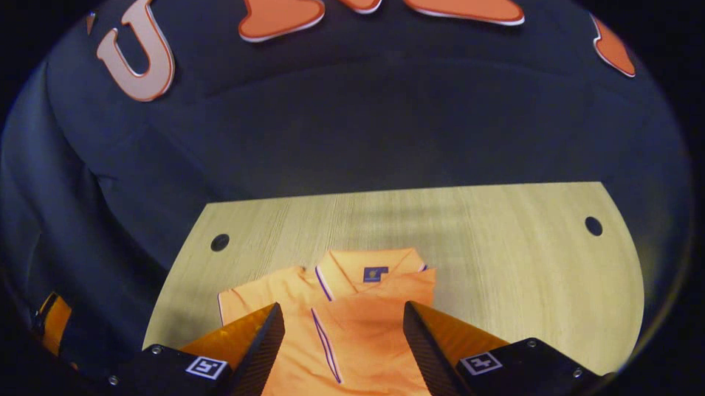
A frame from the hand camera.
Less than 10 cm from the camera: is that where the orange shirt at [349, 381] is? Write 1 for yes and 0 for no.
0

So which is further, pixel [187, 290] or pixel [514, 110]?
pixel [187, 290]

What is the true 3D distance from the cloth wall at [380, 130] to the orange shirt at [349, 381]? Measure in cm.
43.3

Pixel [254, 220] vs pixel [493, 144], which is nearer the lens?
pixel [493, 144]

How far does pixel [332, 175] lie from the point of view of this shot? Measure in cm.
48.9

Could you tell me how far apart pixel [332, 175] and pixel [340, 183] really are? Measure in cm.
3.2

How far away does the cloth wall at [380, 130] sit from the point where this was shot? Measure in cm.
37.5

